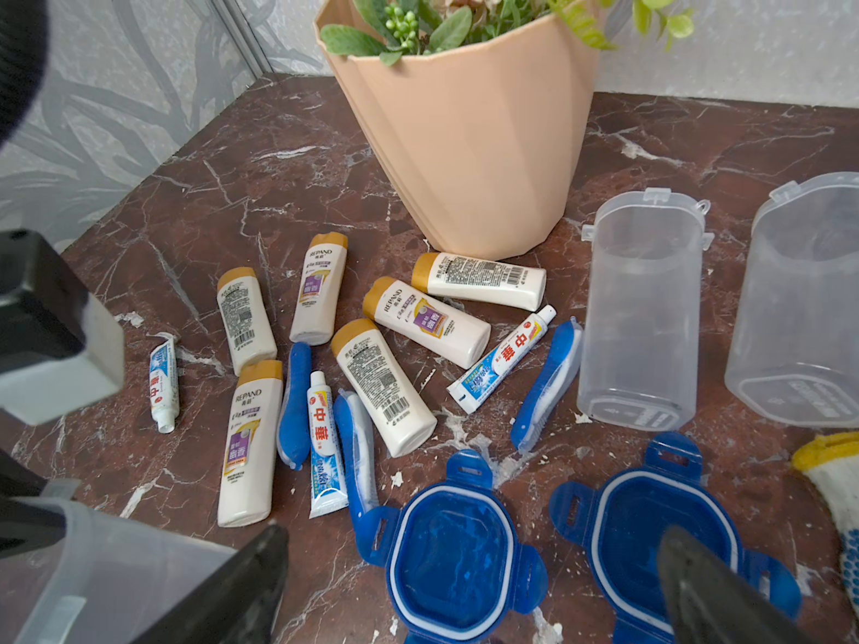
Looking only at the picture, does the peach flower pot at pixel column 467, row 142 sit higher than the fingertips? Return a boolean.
True.
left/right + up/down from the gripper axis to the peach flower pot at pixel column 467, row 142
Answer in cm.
The gripper should go 0.3 centimeters left and 8.3 centimeters up.
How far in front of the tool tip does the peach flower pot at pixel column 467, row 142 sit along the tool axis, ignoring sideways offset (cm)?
About 20.1 centimeters, forward only.
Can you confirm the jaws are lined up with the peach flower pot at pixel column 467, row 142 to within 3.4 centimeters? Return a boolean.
false
